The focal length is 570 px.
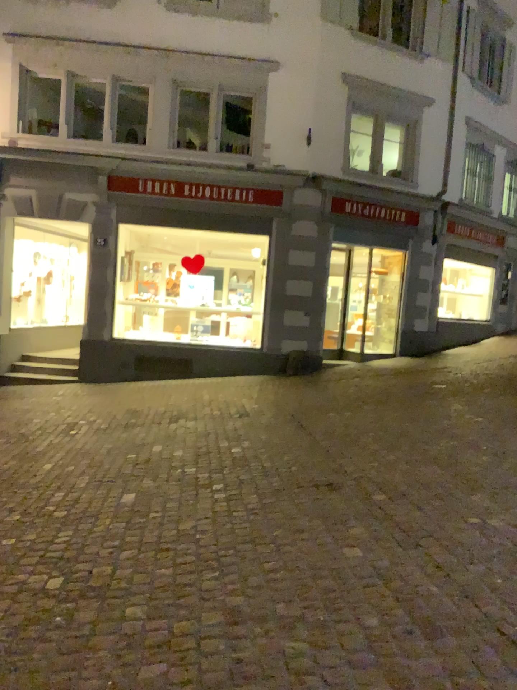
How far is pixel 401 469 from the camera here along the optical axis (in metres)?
4.37

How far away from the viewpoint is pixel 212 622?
7.69 feet

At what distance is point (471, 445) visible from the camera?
16.3ft

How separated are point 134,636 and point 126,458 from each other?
2.62 m

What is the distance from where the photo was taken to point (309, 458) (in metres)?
4.77

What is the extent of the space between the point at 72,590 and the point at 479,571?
1.90m

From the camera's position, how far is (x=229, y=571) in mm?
2803

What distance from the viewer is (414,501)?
3.65 m

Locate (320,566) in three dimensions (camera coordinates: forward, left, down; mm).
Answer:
(2812, -309, 1120)

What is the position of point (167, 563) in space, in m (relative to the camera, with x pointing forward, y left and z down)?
(2.91, 0.46, 1.15)

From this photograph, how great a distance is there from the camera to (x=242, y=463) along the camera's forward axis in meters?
4.66

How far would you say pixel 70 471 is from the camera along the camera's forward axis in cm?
450

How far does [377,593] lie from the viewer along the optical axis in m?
2.52

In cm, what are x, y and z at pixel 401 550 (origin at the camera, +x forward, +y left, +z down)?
(294, -74, 109)

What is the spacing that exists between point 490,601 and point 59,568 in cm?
205
